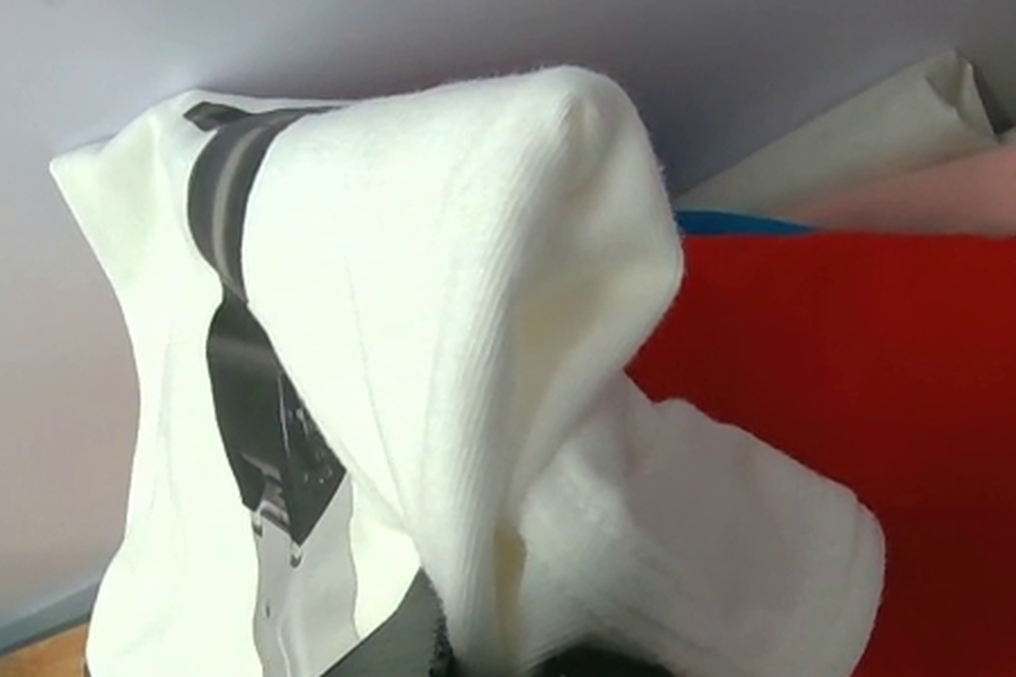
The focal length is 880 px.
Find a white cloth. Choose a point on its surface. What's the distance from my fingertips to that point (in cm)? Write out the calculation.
Where the fingertips would meet: pixel (506, 573), depth ≈ 14.9 cm
White cloth: pixel (922, 116), depth ≈ 19.5 cm
Forward = object depth - fingertip depth = 19.5 - 14.9 = 4.6 cm
Right of the fingertips ≈ 9.3 cm
Down from the fingertips ≈ -9.6 cm
Distance = √(forward² + right² + down²) = √(4.6² + 9.3² + (-9.6)²) = 14.1 cm
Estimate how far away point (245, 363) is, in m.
0.187
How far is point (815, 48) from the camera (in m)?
0.211
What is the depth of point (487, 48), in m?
0.203
